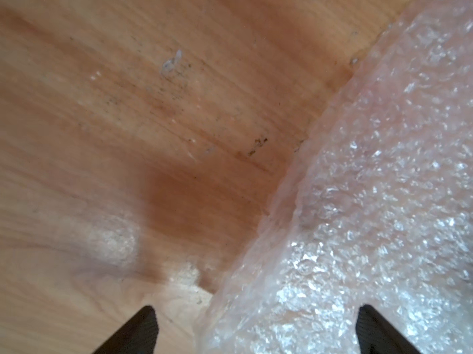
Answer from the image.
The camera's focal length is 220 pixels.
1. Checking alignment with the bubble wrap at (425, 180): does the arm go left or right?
Right.
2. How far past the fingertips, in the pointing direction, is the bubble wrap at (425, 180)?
Approximately 5.6 cm.
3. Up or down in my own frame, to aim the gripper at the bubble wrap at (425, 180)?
Up.
